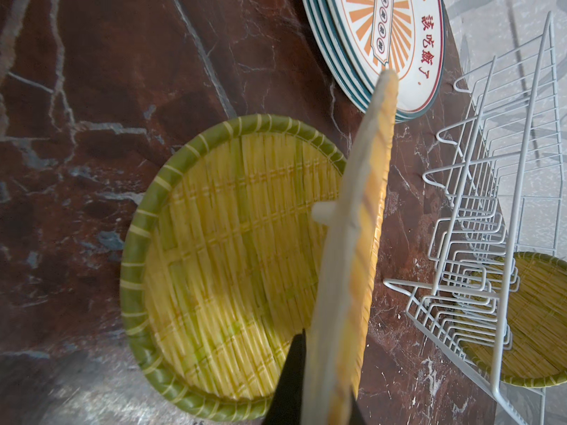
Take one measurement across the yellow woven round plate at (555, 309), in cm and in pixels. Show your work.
Real size ≈ 14.7 cm
Edge pixels: (550, 386), (563, 261)
Size in pixels = sqrt((563 - 550)^2 + (386 - 261)^2) = 126 px
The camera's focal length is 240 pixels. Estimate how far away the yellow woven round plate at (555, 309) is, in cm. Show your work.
Distance = focal length * real size / size in pixels = 240 * 14.7 / 126 = 28.0 cm
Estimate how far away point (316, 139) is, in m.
0.173
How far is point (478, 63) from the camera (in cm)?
44.9
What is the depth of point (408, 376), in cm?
31.6
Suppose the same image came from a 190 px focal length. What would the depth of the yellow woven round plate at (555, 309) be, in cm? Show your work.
Distance = focal length * real size / size in pixels = 190 * 14.7 / 126 = 22.2 cm
